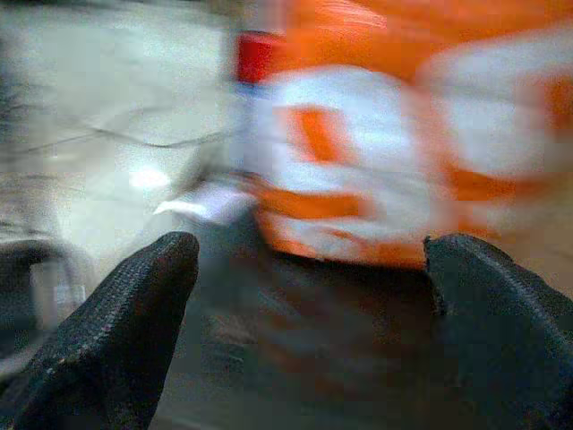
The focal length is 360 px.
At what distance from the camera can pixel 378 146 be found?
333mm

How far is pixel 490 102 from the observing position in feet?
0.943

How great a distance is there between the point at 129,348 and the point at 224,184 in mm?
452

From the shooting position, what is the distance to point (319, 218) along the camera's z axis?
1.266ft

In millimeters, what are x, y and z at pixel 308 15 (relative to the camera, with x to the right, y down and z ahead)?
(19, -172, 320)

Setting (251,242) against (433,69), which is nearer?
(433,69)

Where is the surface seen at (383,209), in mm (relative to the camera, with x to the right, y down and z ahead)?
(97, -1, 363)

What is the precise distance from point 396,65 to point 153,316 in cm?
28.8

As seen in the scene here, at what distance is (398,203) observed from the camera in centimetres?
35.6

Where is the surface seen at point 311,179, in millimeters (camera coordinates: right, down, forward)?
(25, -32, 370)

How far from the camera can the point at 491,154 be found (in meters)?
0.310

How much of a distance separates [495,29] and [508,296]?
0.265 metres

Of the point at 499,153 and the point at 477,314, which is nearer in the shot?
the point at 477,314

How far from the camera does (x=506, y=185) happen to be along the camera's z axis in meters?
0.324

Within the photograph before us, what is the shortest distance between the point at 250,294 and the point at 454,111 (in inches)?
9.92

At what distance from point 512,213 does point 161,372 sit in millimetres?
360

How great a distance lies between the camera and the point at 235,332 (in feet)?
1.092

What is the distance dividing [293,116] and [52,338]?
1.039ft

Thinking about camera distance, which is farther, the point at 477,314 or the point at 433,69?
the point at 433,69

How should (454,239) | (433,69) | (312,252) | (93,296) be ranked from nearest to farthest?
1. (93,296)
2. (454,239)
3. (433,69)
4. (312,252)

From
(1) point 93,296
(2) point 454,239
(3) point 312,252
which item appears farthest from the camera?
(3) point 312,252

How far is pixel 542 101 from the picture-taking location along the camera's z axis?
10.99 inches

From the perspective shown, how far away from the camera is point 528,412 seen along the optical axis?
0.065 m
